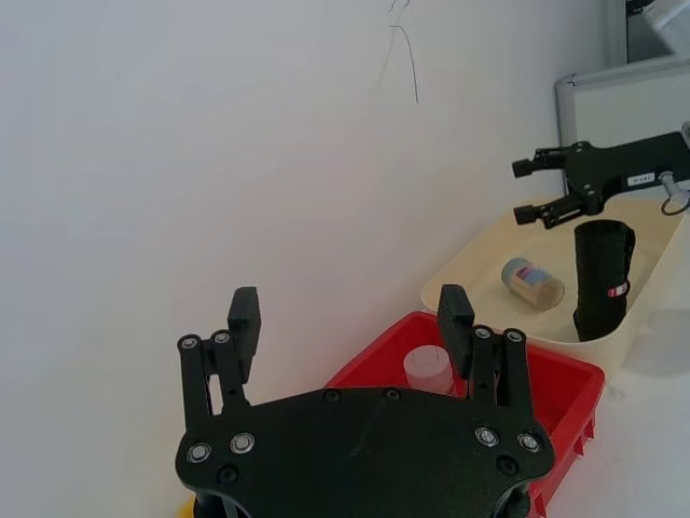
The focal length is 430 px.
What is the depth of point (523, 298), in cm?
62.5
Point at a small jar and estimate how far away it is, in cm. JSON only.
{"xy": [534, 282], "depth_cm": 58.6}
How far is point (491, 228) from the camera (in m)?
0.695
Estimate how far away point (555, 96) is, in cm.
89.6
